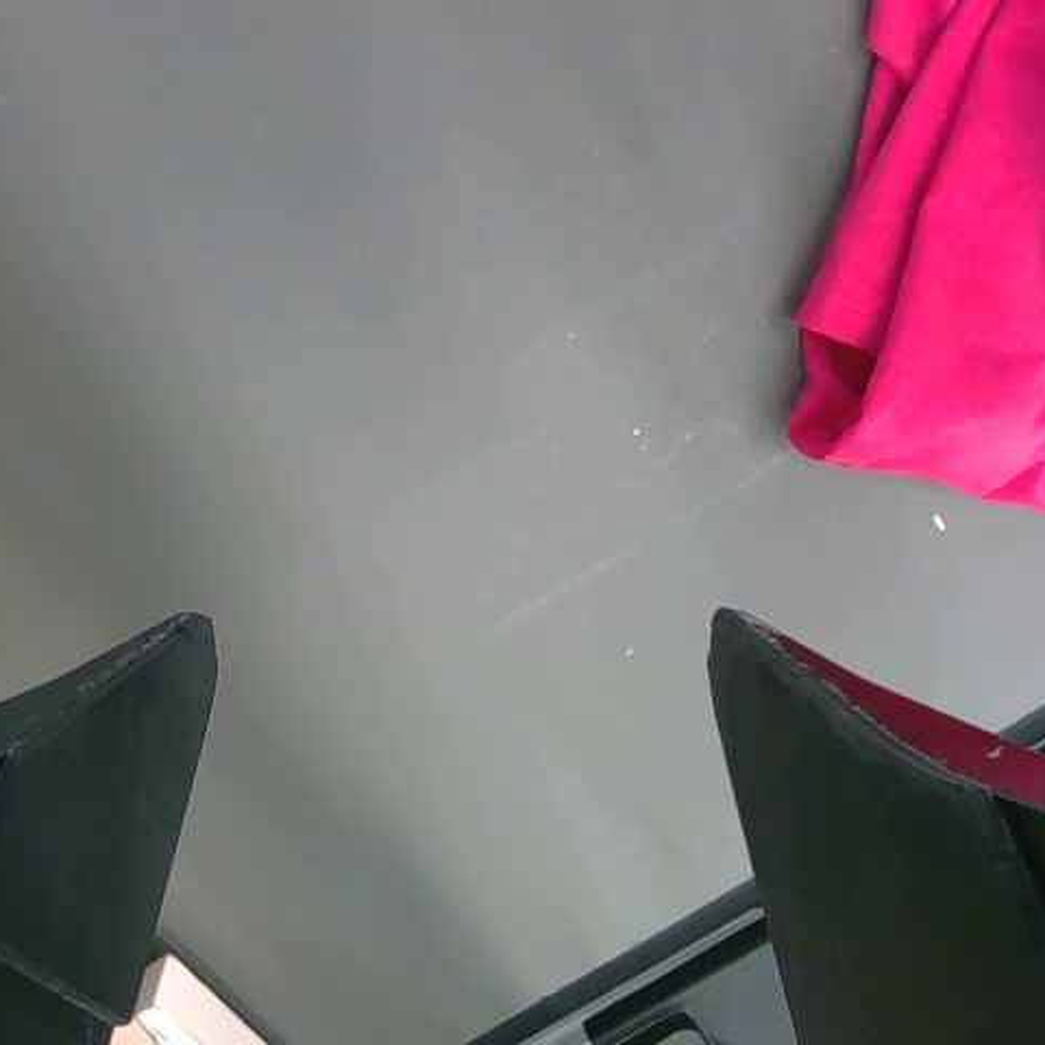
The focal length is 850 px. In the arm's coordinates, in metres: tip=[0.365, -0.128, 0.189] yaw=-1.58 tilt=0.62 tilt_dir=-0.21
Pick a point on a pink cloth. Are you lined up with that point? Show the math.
Pink cloth: pixel (987, 234)
Spot straight below the gripper: (398, 455)
Offset right in the image ≈ 0.199 m
Offset up in the image ≈ 0.076 m
Image right, in the arm's axes = (cos(yaw), sin(yaw)) = (cos(-1.58), sin(-1.58)) = (-0.009, -1.000)
Image up, in the arm's axes = (-sin(yaw), cos(yaw)) = (1.000, -0.009)
Move = offset right × image right + offset up × image up = 0.199 × (-0.009, -1.000) + 0.076 × (1.000, -0.009) = (0.074, -0.200) m
Goal = tip + move = (0.365, -0.128) + (0.074, -0.200) = (0.439, -0.328) m
Length of the move = √(0.074² + (-0.200)²) = 0.213 m
Lined up (within 0.02 m)? 0.213 ≥ 0.02, so no
